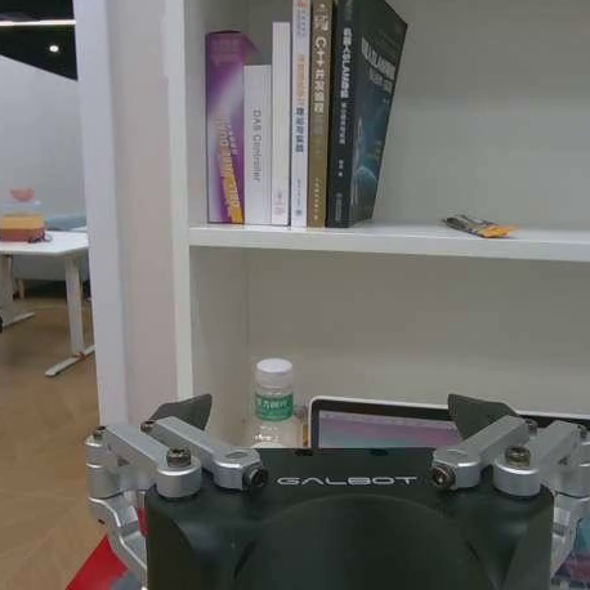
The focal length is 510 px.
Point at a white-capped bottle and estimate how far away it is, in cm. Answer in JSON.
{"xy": [275, 429], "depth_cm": 53.2}
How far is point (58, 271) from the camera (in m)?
4.580
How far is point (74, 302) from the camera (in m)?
3.082
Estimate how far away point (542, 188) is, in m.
0.684
